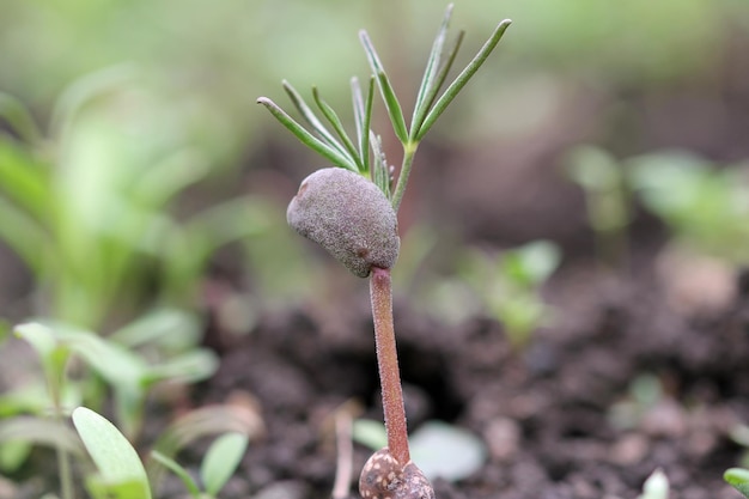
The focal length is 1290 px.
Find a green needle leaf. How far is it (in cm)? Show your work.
Location: (463, 78)
Opposite edges: (416, 139), (509, 19)
Span in the image = sqrt((509 - 416)^2 + (139 - 19)^2) = 152 px
Actual span: about 1.2 cm
Depth = focal length * actual span / span in the image = 1290 * 1.2 / 152 = 10.2 cm
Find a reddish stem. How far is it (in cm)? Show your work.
Location: (389, 363)
Opposite edges: (377, 267), (401, 463)
Span in the image = sqrt((401 - 377)^2 + (463 - 267)^2) = 197 px
Actual span: about 1.6 cm
Depth = focal length * actual span / span in the image = 1290 * 1.6 / 197 = 10.5 cm
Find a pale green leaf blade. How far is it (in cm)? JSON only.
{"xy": [311, 117], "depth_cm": 10.9}
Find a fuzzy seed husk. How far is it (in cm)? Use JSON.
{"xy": [347, 219], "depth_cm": 10.2}
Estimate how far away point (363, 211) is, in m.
0.10
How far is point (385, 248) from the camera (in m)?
0.10
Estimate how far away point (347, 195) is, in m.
0.10
